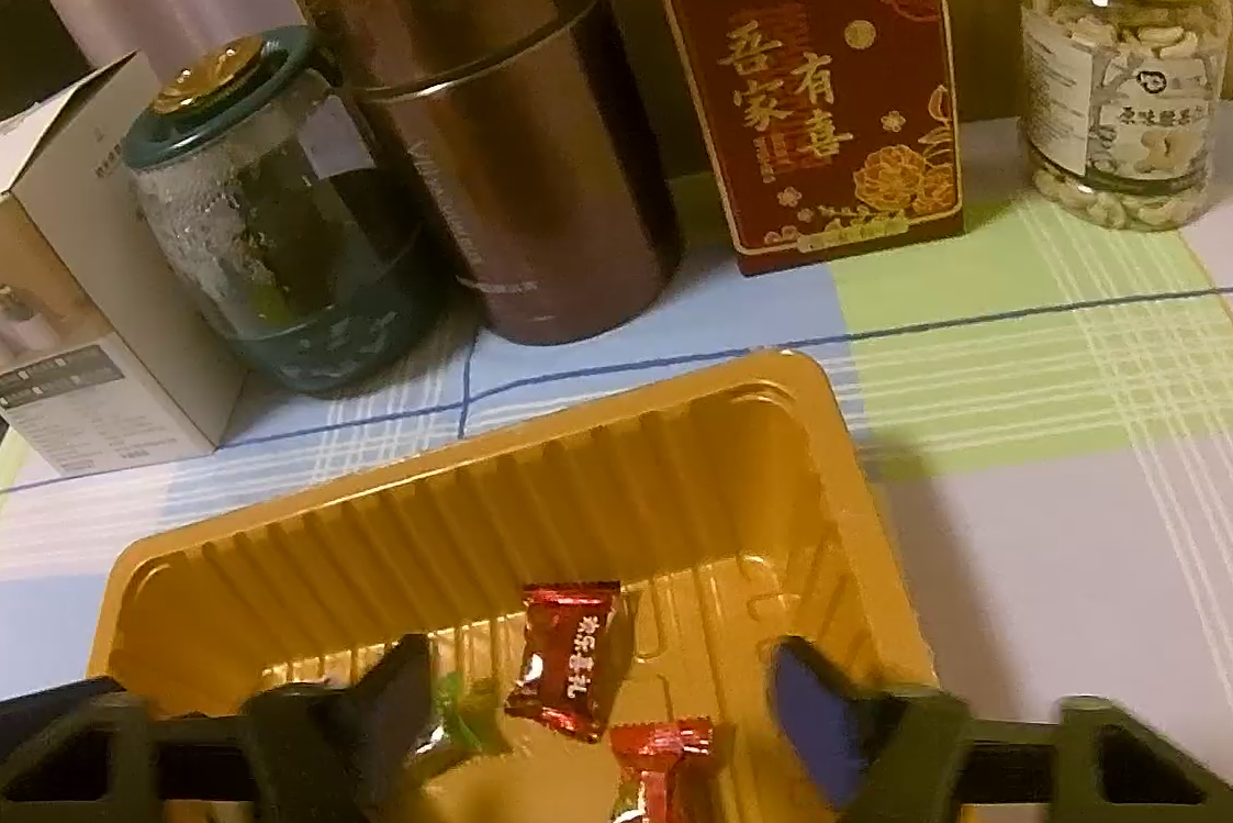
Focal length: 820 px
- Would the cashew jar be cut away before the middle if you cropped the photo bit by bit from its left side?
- no
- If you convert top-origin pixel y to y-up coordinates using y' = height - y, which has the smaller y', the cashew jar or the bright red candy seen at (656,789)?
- the bright red candy
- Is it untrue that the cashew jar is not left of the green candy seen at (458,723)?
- no
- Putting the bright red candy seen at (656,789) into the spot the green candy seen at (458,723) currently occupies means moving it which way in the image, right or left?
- left
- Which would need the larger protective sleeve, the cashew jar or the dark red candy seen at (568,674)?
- the cashew jar
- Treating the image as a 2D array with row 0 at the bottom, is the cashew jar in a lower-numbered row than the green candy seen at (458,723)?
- no
